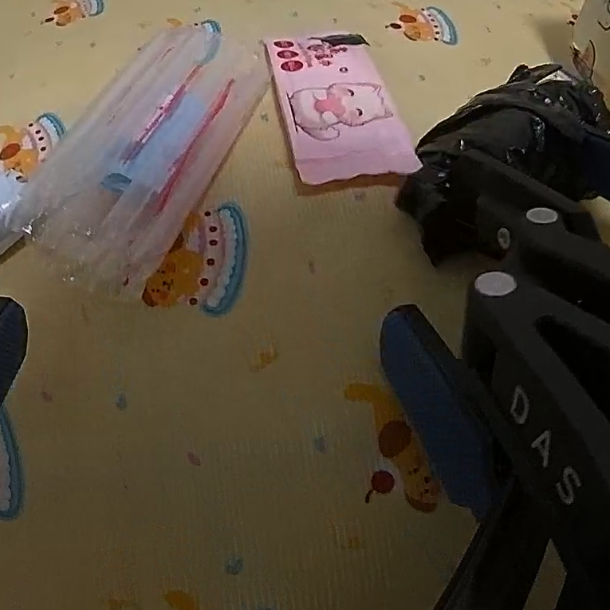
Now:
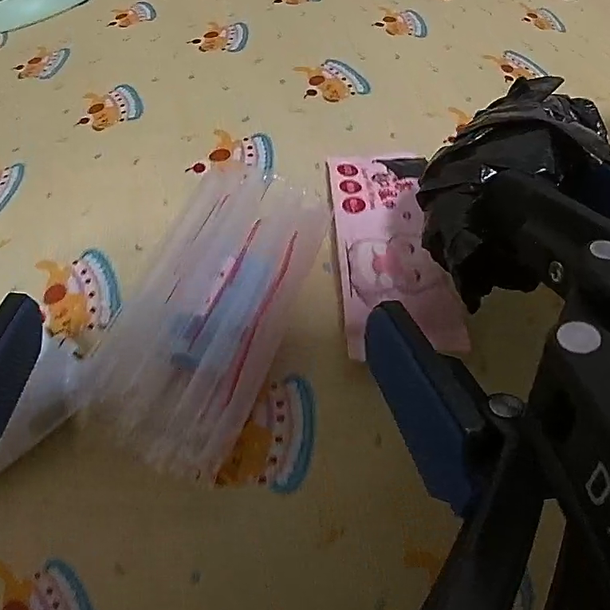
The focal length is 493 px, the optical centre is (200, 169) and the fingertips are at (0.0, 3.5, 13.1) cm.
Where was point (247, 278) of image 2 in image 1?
[185, 112]
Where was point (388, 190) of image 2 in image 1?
[324, 54]
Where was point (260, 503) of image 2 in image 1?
[190, 326]
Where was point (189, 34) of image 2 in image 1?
out of view
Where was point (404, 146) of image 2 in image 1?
[344, 27]
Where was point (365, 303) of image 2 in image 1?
[309, 135]
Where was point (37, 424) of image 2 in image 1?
out of view
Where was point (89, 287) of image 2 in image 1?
[42, 143]
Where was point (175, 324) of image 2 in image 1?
[111, 147]
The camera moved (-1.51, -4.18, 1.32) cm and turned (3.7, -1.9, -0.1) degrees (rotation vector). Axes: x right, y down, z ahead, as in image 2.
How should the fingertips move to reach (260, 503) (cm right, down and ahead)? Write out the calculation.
Same point in image 1: (190, 326)
Lens distortion: too large to triangulate
Estimated depth ≈ 11.1 cm
Right of the camera ≈ 1.6 cm
Down from the camera ≈ 9.1 cm
From the fingertips = (right, down, depth) - fingertips = (1.6, 9.1, 11.1) - (0.0, 3.5, 13.1) = (1.6, 5.6, -2.0) cm
Is that point where the fingertips would close? no
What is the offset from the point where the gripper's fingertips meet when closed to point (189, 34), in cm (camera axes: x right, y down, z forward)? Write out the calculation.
Same point in image 1: out of view, so can't triangulate
Estimated depth ≈ 30.7 cm
Right of the camera ≈ -0.7 cm
Down from the camera ≈ -8.6 cm
From the fingertips = (right, down, depth) - fingertips = (-0.7, -8.6, 30.7) - (0.0, 3.5, 13.1) = (-0.7, -12.1, 17.6) cm
Is that point where the fingertips would close? no
